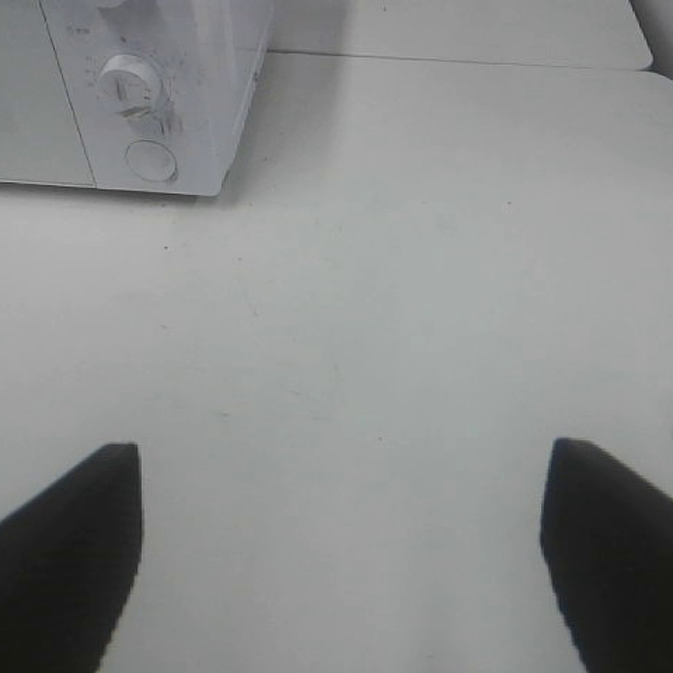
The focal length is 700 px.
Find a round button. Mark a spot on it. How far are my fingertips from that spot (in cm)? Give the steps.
Where the fingertips would meet: pixel (344, 490), depth: about 12.0 cm
Round button: pixel (152, 161), depth: about 50.7 cm
Forward = object depth - fingertip depth = 50.7 - 12.0 = 38.7 cm
Right of the fingertips: about -13.8 cm
Down from the fingertips: about -13.7 cm
Straight-line distance = sqrt(forward^2 + right^2 + down^2) = sqrt(38.7^2 + (-13.8)^2 + (-13.7)^2) = 43.3 cm
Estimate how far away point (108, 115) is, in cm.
48.0
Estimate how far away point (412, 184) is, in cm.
56.9
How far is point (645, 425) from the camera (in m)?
0.419
